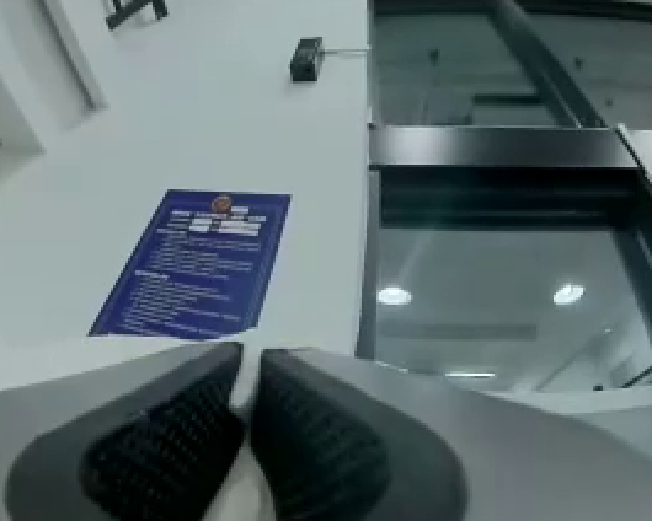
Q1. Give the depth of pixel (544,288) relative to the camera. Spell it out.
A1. one thousand eighty-eight millimetres

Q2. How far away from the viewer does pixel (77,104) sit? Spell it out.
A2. one thousand eighty-nine millimetres

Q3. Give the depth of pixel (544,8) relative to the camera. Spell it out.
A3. two thousand two hundred thirty-six millimetres

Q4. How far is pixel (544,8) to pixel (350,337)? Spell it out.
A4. two thousand nine hundred ninety-nine millimetres

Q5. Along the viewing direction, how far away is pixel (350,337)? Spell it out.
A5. six hundred millimetres

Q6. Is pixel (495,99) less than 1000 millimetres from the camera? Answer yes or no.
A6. no

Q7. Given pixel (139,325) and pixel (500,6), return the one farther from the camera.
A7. pixel (500,6)

